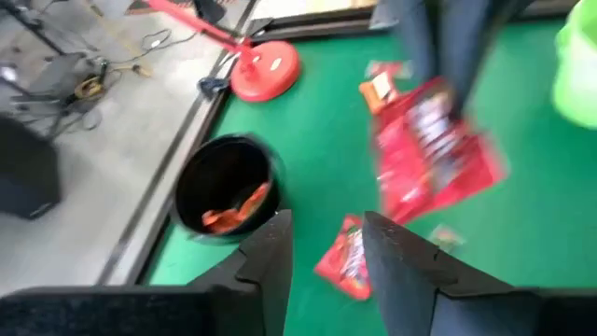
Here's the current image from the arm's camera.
Forward gap along the gripper's pointing direction between gripper tips and the red packet at (340, 267)? Roughly is fine.
23 cm
Is the target, the red packet at (340, 267), left or right of where the fingers are?
right
Homework: in the wrist camera image, how far above or below the gripper axis is the red packet at (340, 267)? Roughly is fine.
19 cm down
